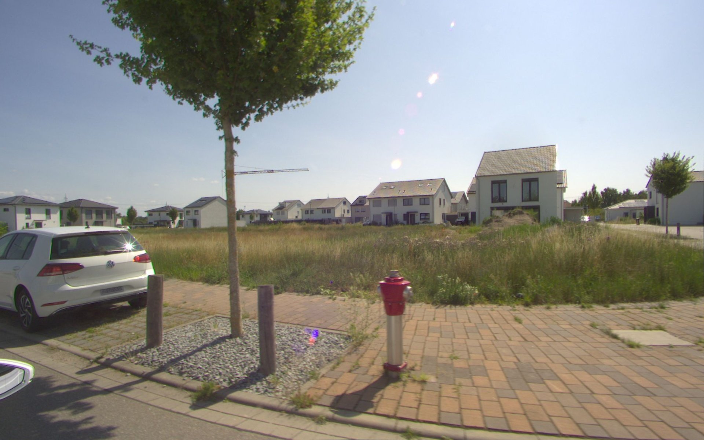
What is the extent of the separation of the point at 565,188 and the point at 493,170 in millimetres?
24426

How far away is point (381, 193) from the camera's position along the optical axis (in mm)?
75078

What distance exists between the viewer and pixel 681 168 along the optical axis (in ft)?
77.6

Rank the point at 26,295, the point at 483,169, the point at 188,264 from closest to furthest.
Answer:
the point at 26,295
the point at 188,264
the point at 483,169

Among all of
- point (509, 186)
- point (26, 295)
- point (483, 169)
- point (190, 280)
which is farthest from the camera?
point (483, 169)

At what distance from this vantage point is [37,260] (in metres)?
5.25

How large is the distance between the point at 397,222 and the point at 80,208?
227 feet

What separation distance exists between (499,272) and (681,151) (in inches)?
1066

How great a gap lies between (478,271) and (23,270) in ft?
25.0

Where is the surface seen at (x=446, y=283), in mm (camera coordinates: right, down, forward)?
(1822, 1053, 6999)

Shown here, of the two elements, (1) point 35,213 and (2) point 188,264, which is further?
(1) point 35,213

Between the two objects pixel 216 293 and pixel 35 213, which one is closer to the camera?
pixel 216 293

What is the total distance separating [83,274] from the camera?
5.32m

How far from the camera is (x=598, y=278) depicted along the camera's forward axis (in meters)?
6.64

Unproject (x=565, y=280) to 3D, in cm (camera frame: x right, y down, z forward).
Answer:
(381, 92, 642)

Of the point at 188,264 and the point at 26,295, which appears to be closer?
the point at 26,295

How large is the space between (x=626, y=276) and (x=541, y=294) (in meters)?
1.94

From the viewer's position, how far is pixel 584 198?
7038cm

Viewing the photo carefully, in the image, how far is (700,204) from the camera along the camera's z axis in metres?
51.8

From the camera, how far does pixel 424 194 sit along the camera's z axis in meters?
69.0

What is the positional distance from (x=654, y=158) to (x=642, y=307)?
26494 millimetres

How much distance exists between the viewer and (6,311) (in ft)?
21.3

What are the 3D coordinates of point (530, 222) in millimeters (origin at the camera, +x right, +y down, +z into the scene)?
(14882, -327, 30161)
